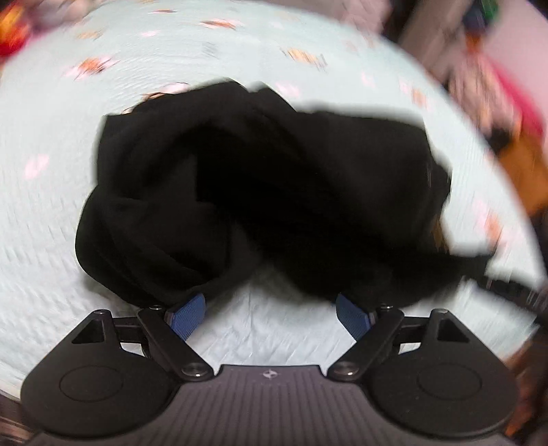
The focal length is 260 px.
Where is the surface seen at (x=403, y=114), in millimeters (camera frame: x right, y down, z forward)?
(378, -332, 591)

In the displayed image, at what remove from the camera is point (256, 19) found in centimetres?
75.1

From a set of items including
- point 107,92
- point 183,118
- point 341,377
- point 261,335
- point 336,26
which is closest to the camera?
point 341,377

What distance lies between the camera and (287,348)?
0.774 ft

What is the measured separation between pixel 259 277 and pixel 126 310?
0.471 ft

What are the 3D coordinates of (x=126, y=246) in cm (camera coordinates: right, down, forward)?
(-8.3, 0.8, 13.2)

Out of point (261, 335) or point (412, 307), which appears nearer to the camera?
point (261, 335)

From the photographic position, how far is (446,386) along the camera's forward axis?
1.78 inches

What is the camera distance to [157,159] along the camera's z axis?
0.150 m

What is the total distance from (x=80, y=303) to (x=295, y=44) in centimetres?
87.0

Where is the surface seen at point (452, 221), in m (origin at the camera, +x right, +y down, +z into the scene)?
(0.367, -0.023, 0.413)

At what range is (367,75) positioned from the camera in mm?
671

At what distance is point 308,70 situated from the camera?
1.843ft

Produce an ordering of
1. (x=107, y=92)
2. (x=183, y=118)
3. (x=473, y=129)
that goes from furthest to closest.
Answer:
(x=473, y=129), (x=107, y=92), (x=183, y=118)

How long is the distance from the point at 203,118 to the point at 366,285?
0.749 feet

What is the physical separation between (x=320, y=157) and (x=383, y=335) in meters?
0.120

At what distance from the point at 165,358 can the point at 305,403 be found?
0.045 meters

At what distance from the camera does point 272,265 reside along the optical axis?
278mm

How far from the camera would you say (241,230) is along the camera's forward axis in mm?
205

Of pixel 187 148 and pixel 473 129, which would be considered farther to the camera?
pixel 473 129

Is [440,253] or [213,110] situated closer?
[213,110]

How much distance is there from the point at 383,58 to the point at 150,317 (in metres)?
1.278

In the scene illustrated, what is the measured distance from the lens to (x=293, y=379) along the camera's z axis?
59mm
